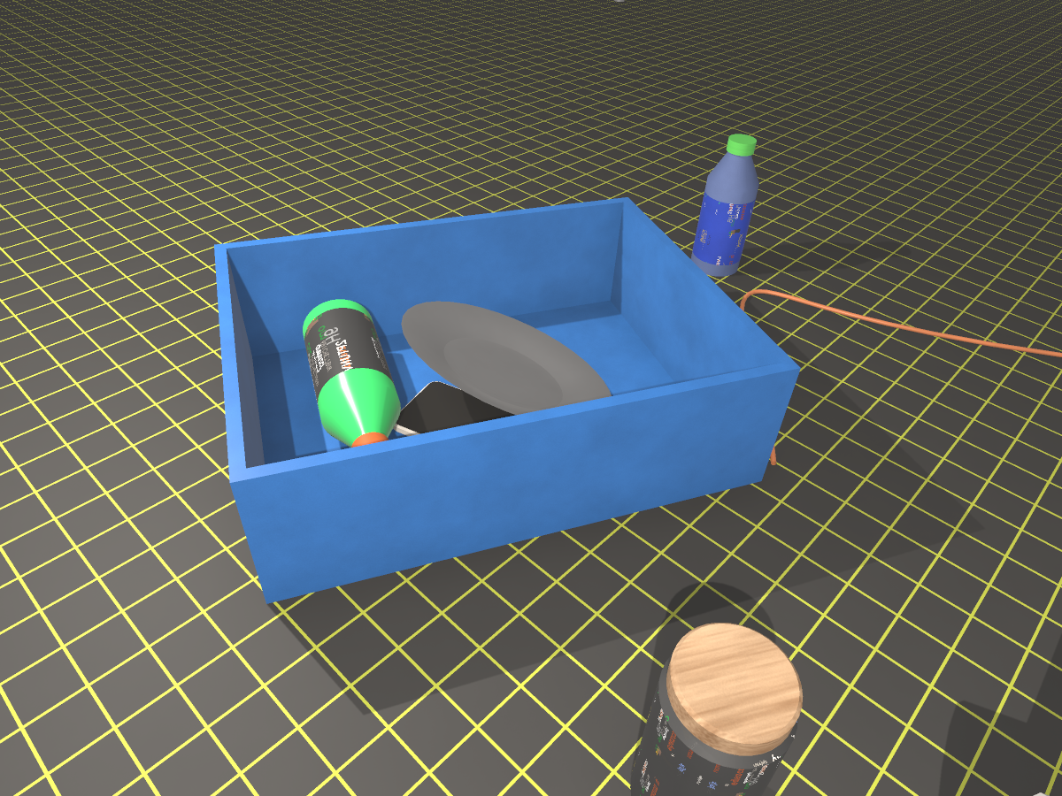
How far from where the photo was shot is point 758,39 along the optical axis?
5.736 feet

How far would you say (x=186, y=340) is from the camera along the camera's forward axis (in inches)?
29.31

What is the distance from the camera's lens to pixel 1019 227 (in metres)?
1.03

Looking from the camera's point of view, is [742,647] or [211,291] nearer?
[742,647]

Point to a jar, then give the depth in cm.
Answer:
[719,715], 33.2 cm

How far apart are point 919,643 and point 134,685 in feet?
1.70

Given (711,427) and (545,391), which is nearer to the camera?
(711,427)

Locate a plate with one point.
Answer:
[499,358]

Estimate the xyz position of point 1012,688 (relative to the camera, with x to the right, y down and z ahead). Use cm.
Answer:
(31.7, 19.1, 49.3)

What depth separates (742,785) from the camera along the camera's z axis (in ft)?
1.13

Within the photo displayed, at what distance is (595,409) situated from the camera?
507 mm

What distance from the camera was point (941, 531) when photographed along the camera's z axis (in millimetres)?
595

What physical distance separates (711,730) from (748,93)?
1368mm

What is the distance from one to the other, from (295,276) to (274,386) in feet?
0.34

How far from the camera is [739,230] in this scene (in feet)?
2.81

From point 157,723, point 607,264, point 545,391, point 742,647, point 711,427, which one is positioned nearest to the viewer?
point 742,647

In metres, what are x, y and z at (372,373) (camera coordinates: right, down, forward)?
(-0.130, -0.020, 0.612)

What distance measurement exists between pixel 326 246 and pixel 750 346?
0.38 meters

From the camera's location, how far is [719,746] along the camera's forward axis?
0.33 m
